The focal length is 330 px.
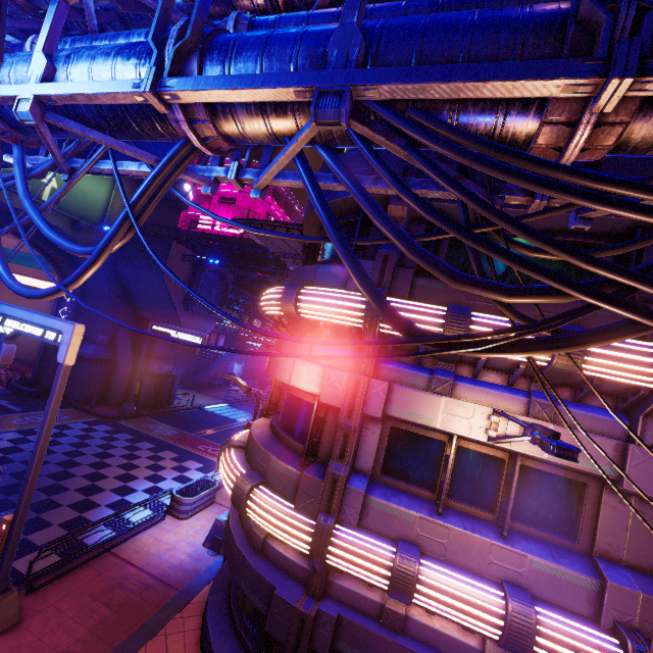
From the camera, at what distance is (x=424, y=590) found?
5.69 metres

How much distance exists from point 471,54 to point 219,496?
18.0 metres

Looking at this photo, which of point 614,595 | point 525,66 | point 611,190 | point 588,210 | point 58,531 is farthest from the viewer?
point 58,531

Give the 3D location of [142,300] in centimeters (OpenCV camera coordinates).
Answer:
(-1493, -211, 2647)

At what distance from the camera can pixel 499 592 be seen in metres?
5.58

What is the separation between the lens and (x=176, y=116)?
4871 mm

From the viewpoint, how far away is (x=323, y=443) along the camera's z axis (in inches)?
289

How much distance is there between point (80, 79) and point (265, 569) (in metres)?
9.91

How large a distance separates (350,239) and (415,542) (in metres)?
5.86

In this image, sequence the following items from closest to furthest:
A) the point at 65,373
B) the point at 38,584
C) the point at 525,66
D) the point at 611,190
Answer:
1. the point at 525,66
2. the point at 611,190
3. the point at 65,373
4. the point at 38,584

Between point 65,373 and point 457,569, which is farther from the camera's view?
point 65,373

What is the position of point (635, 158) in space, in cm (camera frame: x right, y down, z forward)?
(587, -319, 621)

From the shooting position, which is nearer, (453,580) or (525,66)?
(525,66)

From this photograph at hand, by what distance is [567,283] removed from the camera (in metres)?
3.06

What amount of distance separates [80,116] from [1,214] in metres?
22.1

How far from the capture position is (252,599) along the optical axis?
7098 millimetres

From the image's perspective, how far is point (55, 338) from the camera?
814 centimetres

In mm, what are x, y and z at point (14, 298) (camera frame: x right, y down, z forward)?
(-27030, -2433, 28312)

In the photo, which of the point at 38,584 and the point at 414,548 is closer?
the point at 414,548

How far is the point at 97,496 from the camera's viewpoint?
547 inches

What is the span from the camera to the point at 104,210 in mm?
23094

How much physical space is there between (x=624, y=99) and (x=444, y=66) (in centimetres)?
172

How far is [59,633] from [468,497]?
10.2m
